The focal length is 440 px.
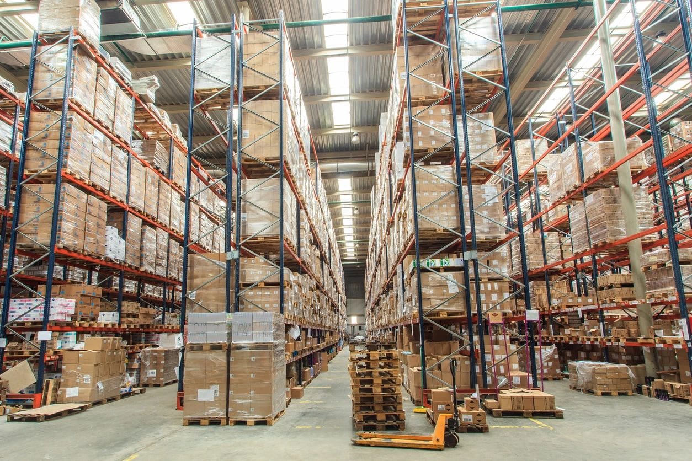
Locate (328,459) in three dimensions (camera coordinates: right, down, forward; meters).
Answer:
(-0.18, 2.32, 4.42)

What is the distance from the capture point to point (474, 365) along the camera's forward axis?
6816mm

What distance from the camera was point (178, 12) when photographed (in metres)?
11.5

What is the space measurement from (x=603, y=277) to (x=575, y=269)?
2198mm

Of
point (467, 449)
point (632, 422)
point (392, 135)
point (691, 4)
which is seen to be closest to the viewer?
point (467, 449)

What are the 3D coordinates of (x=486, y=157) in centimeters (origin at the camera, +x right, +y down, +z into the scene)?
(267, -137, 823)

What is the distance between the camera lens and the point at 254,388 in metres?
6.23

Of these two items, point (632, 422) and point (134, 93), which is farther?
point (134, 93)

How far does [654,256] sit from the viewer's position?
11.6 metres

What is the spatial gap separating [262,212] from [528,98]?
41.1 ft

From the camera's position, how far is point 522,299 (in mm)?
14188

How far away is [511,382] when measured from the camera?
23.9 ft

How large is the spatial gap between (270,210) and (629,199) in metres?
7.47

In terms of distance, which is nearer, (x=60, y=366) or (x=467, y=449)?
(x=467, y=449)

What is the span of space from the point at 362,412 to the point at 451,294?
2658 mm

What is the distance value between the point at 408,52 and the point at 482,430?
7033mm

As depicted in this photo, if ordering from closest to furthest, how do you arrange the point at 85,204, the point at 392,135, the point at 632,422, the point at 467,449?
the point at 467,449 → the point at 632,422 → the point at 85,204 → the point at 392,135

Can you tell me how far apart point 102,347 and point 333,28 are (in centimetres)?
997

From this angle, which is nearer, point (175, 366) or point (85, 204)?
point (85, 204)

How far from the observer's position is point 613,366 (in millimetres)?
8531

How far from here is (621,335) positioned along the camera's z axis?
883 cm

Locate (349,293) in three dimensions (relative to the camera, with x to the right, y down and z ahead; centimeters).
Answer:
(33, 686, 4725)

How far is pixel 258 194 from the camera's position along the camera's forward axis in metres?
8.52
